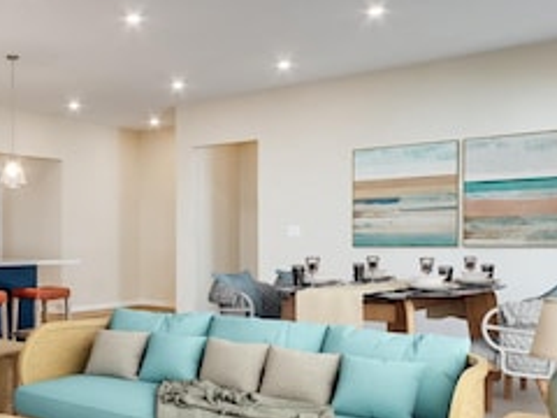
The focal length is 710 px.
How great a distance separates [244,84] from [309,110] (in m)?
0.81

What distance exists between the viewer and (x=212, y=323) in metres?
3.59

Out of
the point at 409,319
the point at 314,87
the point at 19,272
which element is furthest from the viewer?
the point at 314,87

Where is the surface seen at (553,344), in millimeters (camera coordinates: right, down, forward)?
(878, 464, 2664)

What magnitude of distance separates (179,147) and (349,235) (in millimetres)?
2583

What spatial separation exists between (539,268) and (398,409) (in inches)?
190

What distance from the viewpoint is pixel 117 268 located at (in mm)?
10761

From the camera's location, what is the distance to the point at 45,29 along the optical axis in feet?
18.8

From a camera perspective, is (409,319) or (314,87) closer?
(409,319)

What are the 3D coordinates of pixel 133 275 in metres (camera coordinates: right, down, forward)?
(-2.33, 1.06, 11.15)

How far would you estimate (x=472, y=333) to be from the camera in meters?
6.45

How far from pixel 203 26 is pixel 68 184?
4.66 meters

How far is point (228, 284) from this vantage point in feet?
20.2

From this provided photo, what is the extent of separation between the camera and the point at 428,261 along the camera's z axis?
6673 millimetres

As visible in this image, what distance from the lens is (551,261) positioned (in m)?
7.31

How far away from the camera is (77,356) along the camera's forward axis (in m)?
3.61

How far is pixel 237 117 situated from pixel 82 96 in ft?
6.39

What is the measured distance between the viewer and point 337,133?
841 centimetres

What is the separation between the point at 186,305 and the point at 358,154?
297 cm

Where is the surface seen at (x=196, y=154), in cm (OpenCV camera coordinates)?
(-112, -71, 940)

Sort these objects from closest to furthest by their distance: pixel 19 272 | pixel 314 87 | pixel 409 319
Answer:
1. pixel 409 319
2. pixel 19 272
3. pixel 314 87

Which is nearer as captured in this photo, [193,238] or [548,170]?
[548,170]
